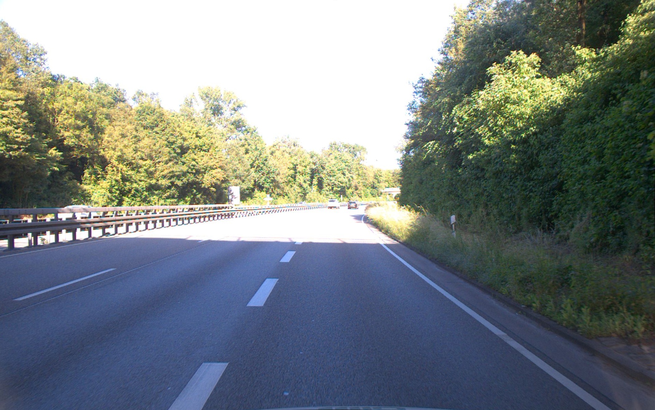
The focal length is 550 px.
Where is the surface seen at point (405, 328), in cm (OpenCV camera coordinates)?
(90, 149, 678)

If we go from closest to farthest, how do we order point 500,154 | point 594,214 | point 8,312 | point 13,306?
point 8,312
point 13,306
point 594,214
point 500,154

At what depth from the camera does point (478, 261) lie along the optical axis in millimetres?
11560

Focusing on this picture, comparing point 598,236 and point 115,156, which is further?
point 115,156

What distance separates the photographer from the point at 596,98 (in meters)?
13.7

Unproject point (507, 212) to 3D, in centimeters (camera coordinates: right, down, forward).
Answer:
(631, 38, 1995)

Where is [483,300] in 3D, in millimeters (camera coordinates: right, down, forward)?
(2455, 1527, 8945)

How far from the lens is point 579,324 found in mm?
6606

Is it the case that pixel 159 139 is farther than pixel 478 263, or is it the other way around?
pixel 159 139

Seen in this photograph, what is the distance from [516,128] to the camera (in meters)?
18.0

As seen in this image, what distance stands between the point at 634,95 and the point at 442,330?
302 inches

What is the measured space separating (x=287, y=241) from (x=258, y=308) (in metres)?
13.2

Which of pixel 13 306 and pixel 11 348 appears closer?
pixel 11 348

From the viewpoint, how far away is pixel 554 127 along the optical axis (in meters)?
16.0

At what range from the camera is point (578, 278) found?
7053 mm

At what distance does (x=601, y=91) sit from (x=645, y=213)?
4023 mm

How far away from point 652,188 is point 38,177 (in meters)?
50.4

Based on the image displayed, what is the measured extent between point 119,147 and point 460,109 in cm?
5131

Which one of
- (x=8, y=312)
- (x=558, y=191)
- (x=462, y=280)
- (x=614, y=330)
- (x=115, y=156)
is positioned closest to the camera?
(x=614, y=330)

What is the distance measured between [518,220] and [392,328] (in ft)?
44.7

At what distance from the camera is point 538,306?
769cm

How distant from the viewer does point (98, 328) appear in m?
6.71

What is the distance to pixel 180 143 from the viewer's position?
7926 cm
